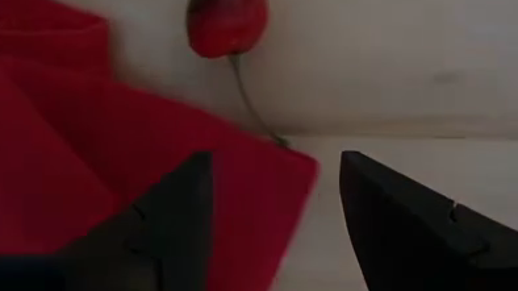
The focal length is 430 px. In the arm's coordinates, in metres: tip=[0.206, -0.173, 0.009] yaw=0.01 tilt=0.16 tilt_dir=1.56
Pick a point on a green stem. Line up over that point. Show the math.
Green stem: at (274, 134)
Where the gripper would land: (269, 143)
Gap right in the picture ~ 0.002 m
Gap up in the picture ~ 0.002 m
Picture right, in the arm's axes = (cos(yaw), sin(yaw)) = (cos(0.01), sin(0.01)) = (1.000, 0.010)
Picture up, in the arm's axes = (-sin(yaw), cos(yaw)) = (-0.010, 1.000)
Move = gap right * picture right + gap up * picture up = 0.002 * (1.000, 0.010) + 0.002 * (-0.010, 1.000) = (0.002, 0.002) m
New position = tip + move = (0.206, -0.173) + (0.002, 0.002) = (0.208, -0.171) m
Length of the move = sqrt(0.002**2 + 0.002**2) = 0.003 m
Lined up before the move (within 0.02 m)? 0.003 < 0.02, so yes
